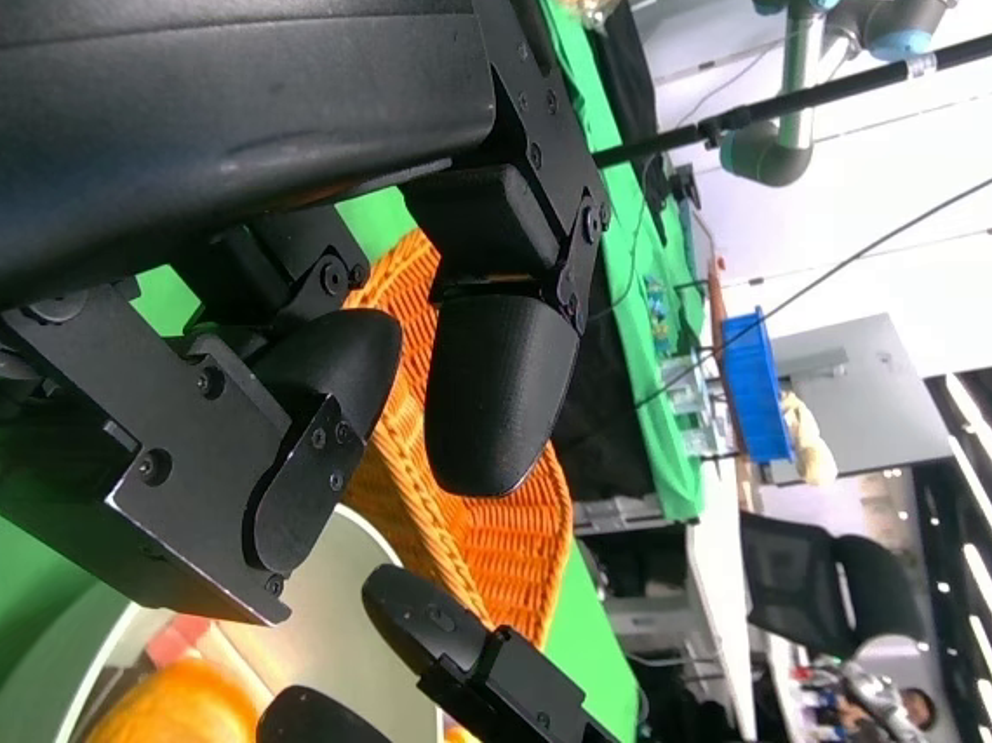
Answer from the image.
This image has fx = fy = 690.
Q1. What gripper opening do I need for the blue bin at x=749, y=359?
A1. 7.8 centimeters

